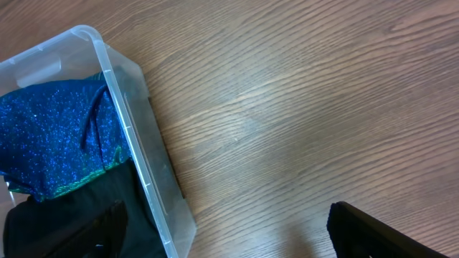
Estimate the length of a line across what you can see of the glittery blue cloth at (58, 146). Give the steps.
Real size: about 16.9 cm
Opposite edges: (37, 85), (74, 189)
Size in the image = sqrt((74 - 37)^2 + (189 - 85)^2) = 110 px
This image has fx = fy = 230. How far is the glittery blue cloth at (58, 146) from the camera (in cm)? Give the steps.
Distance from the camera = focal length * real size / size in the image = 230 * 16.9 / 110 = 35.3 cm
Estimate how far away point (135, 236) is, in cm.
33.7
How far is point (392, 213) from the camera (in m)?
0.383
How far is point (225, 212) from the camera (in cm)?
43.0
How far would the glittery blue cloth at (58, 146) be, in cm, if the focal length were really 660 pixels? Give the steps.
Distance from the camera = focal length * real size / size in the image = 660 * 16.9 / 110 = 101.4 cm
